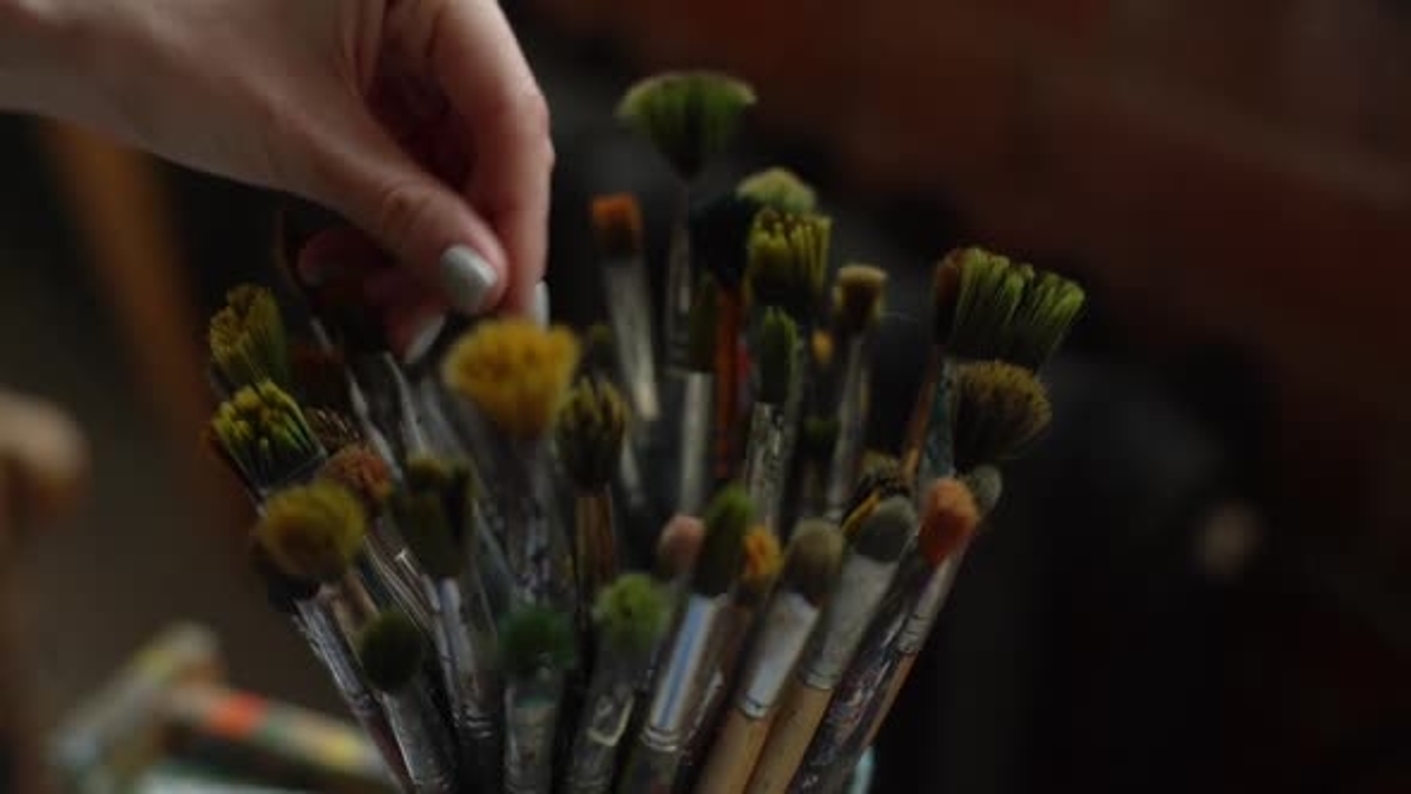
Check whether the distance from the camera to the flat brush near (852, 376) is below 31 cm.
No

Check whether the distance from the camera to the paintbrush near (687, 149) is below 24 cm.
No

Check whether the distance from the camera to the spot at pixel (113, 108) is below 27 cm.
No

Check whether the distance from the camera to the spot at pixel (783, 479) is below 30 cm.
No

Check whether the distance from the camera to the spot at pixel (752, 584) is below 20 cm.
No

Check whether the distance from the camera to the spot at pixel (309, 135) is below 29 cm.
No

